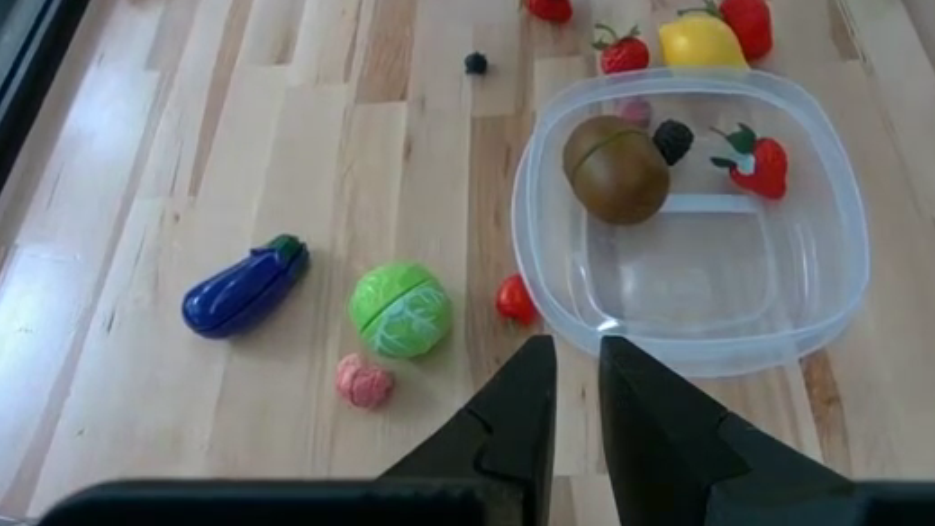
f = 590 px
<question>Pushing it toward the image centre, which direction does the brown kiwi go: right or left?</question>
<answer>left</answer>
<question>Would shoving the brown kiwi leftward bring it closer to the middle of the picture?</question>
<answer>yes</answer>
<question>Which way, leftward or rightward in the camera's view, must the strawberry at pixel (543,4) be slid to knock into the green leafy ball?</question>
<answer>leftward</answer>
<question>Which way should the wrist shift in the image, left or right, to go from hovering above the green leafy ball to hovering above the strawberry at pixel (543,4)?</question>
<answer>right</answer>
